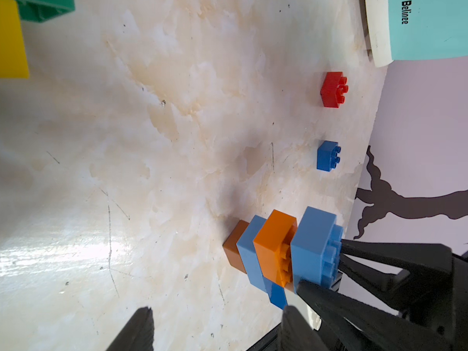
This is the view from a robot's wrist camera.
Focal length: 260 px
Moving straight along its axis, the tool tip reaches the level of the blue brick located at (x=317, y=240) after 0.062 m.
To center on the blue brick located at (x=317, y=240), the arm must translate right.
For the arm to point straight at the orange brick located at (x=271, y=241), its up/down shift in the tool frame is 0.029 m down.
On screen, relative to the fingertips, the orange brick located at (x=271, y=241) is higher.
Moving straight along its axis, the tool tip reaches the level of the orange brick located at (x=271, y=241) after 0.078 m.
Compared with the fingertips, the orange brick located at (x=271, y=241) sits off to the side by 0.040 m right.
